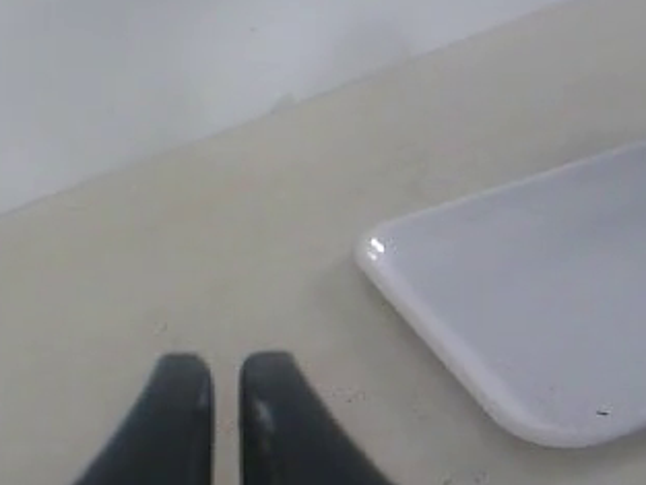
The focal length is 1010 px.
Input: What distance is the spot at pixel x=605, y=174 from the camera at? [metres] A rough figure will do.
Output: Approximately 0.60 m
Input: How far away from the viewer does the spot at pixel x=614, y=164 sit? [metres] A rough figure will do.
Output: Approximately 0.60 m
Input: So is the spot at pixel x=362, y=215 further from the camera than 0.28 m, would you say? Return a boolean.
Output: True
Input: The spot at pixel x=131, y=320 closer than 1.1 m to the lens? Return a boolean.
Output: True
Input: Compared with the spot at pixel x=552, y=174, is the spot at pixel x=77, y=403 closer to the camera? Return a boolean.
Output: True
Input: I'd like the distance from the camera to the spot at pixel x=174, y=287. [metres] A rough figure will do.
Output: Approximately 0.55 m
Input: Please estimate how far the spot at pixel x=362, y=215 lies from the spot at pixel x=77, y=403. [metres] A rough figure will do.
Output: Approximately 0.20 m
